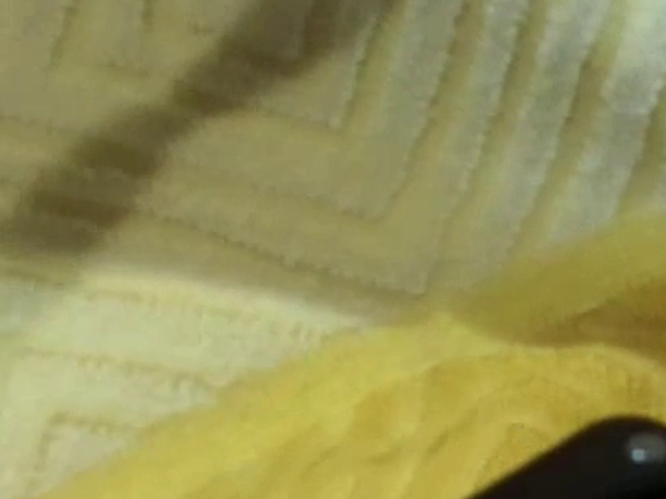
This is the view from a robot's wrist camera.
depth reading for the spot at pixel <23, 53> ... 6.8 in
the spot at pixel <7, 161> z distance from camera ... 7.0 in
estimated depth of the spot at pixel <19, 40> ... 6.8 in
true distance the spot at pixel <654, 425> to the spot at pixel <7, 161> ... 4.0 in
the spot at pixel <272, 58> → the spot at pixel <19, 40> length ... 1.3 in
